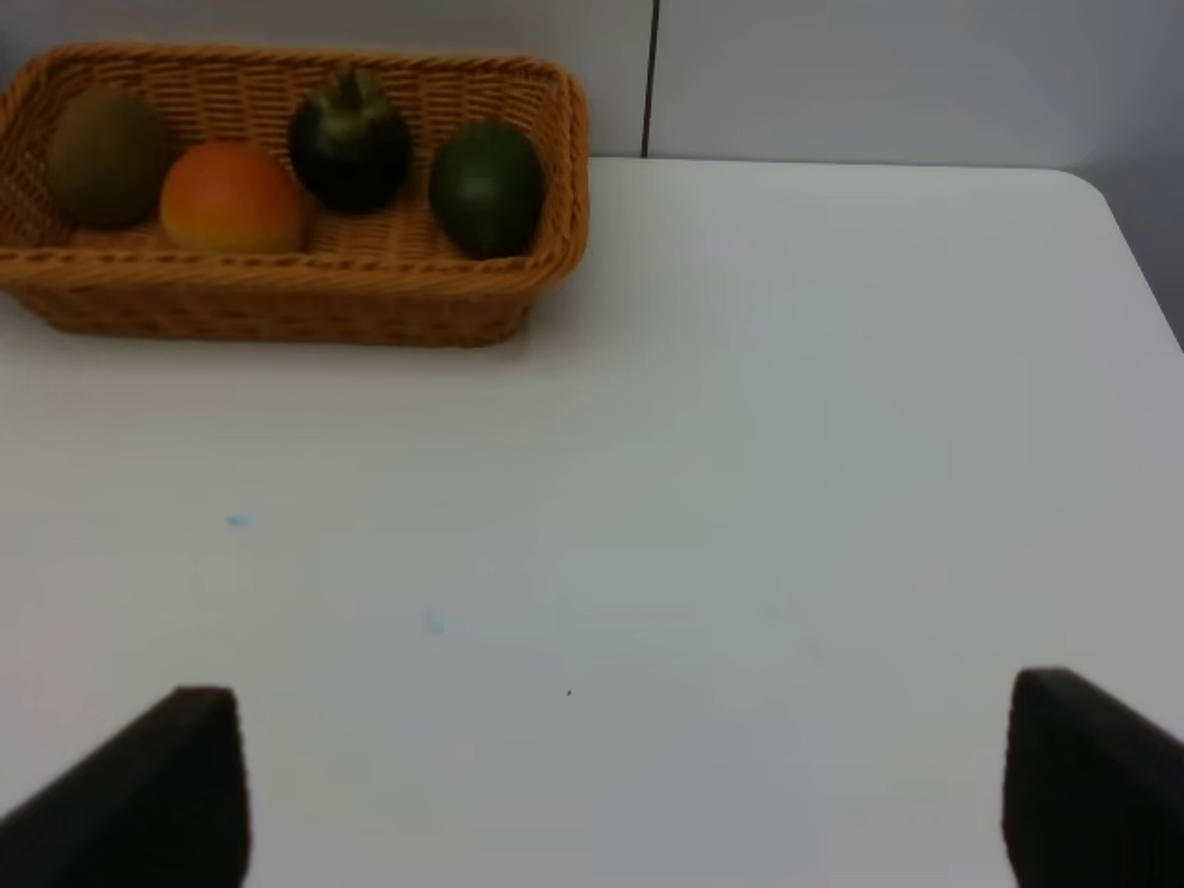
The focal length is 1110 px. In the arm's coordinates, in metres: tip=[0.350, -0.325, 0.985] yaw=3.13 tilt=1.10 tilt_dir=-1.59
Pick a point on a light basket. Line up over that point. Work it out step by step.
Light basket: at (295, 306)
Going straight down, the gripper lands: below the picture
Error right in the picture: about -0.136 m
Error up in the picture: about 0.334 m
Picture right, in the arm's axes = (cos(yaw), sin(yaw)) = (cos(3.13), sin(3.13)) = (-1.000, 0.012)
Picture up, in the arm's axes = (-sin(yaw), cos(yaw)) = (-0.012, -1.000)
Move = error right * picture right + error up * picture up = -0.136 * (-1.000, 0.012) + 0.334 * (-0.012, -1.000) = (0.132, -0.336) m
Goal = tip + move = (0.350, -0.325) + (0.132, -0.336) = (0.482, -0.661) m
Distance to move = sqrt(0.132^2 + (-0.336)^2) = 0.361 m
Lined up before moving (within 0.02 m)? 0.361 >= 0.02, so no
